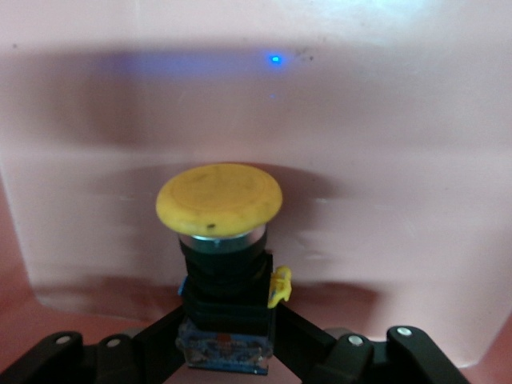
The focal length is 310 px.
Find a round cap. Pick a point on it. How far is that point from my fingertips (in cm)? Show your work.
Where the fingertips would meet: at (237, 306), depth ≈ 16.4 cm
Round cap: at (216, 200), depth ≈ 9.4 cm
Forward = object depth - fingertip depth = 9.4 - 16.4 = -7.0 cm
Right of the fingertips ≈ -0.2 cm
Down from the fingertips ≈ -5.8 cm
Distance = √(forward² + right² + down²) = √((-7.0)² + (-0.2)² + (-5.8)²) = 9.1 cm
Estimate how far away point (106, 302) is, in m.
0.152
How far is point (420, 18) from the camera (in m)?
0.090
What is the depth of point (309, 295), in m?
0.138
